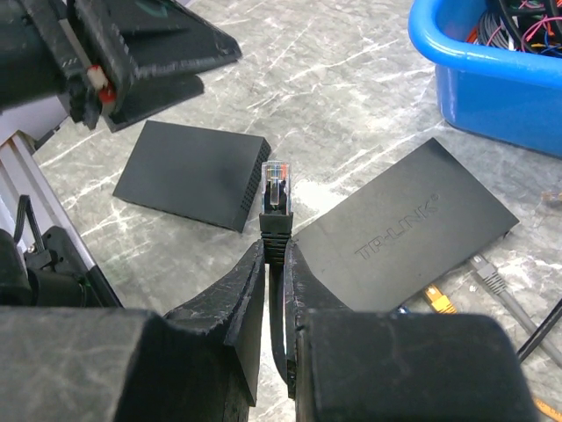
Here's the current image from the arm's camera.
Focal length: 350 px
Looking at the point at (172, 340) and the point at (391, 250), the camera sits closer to the point at (172, 340).
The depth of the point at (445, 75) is 26 centimetres.
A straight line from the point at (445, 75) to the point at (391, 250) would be 14 centimetres long.
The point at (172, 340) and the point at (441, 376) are 3 centimetres apart.
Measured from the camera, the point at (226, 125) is 41 centimetres away.
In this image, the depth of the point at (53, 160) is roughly 47 centimetres.
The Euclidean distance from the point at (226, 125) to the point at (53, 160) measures 26 centimetres.
